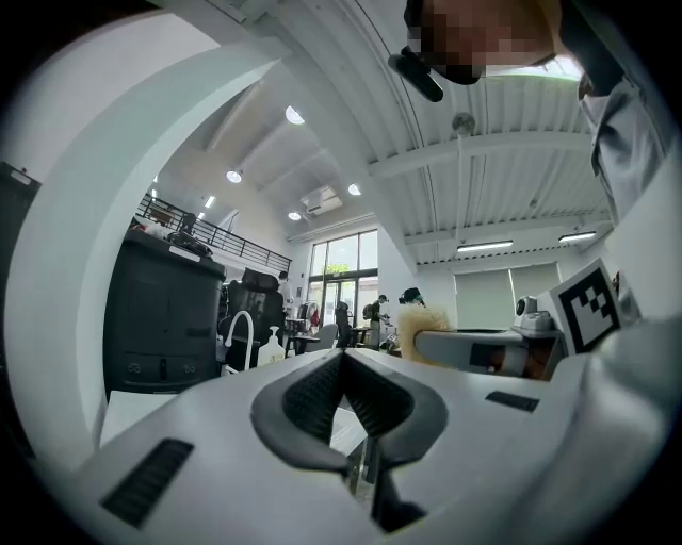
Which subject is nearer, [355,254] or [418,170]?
[418,170]

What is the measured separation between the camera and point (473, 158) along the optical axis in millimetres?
1317

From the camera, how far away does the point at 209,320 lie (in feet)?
1.972

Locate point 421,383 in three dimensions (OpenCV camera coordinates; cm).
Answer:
(3.4, 4.7, 5.6)

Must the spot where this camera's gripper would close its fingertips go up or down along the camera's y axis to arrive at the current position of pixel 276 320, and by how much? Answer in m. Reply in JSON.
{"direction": "down", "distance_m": 0.368}

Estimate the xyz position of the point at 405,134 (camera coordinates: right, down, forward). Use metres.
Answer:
(0.660, -1.417, 1.286)

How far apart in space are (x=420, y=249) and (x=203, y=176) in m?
6.939

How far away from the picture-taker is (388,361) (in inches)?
3.23

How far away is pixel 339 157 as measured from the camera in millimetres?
1391

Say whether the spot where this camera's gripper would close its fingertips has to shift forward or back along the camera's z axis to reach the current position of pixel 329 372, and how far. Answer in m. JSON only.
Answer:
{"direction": "back", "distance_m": 0.022}

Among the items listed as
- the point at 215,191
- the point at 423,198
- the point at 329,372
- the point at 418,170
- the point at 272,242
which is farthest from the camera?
the point at 272,242

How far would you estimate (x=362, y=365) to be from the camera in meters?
0.083

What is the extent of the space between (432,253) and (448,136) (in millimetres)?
3219

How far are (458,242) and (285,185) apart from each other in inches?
223.89

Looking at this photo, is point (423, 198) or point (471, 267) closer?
point (423, 198)

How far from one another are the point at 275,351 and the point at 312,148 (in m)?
5.104

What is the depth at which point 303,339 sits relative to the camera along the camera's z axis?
119.8 centimetres

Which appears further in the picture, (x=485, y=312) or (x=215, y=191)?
(x=215, y=191)

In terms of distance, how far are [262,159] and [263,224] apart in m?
2.637

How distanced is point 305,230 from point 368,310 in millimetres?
4612

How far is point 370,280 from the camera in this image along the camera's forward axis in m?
5.538

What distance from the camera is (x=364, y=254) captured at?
19.376ft

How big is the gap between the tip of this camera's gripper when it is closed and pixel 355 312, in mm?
5549

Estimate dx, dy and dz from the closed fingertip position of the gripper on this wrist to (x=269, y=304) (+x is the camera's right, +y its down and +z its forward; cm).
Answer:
(-62.7, 22.8, 119.5)

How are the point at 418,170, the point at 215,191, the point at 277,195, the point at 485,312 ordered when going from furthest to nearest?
the point at 277,195 → the point at 215,191 → the point at 485,312 → the point at 418,170

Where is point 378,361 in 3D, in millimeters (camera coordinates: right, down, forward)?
(21, 51, 83)

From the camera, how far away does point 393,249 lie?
202.60 inches
